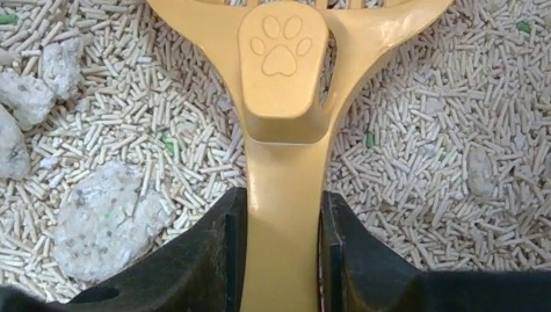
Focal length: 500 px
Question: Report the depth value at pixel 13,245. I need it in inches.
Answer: About 5.9 inches.

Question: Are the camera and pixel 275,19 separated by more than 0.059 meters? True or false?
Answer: True.

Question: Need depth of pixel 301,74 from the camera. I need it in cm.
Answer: About 11.1 centimeters.

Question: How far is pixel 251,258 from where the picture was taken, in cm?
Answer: About 12.4 centimeters.

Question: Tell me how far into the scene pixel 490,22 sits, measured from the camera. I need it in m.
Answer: About 0.160 meters.

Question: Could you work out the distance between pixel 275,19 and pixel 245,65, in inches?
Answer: About 0.5 inches.

